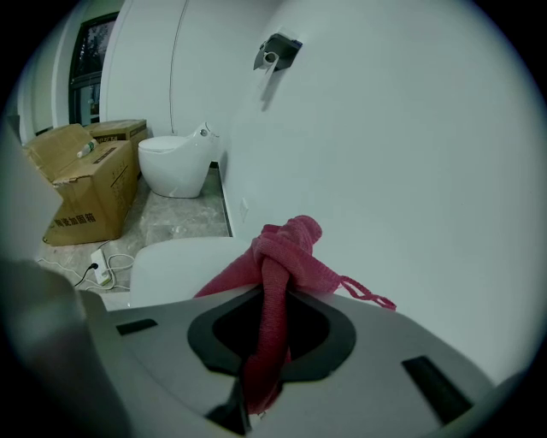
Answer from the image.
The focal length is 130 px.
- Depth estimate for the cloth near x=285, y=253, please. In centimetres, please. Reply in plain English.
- Around 10.3 centimeters.
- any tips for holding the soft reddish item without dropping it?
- keep a firm grip on the bunched-up part so it doesn't slip out.
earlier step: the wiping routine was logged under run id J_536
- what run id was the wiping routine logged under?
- J_536
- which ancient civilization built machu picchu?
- the inca
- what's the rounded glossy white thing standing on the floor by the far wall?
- a toilet
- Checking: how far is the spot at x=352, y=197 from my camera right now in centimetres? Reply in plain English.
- Approximately 19.3 centimeters.
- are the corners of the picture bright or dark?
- dark, with heavy vignetting
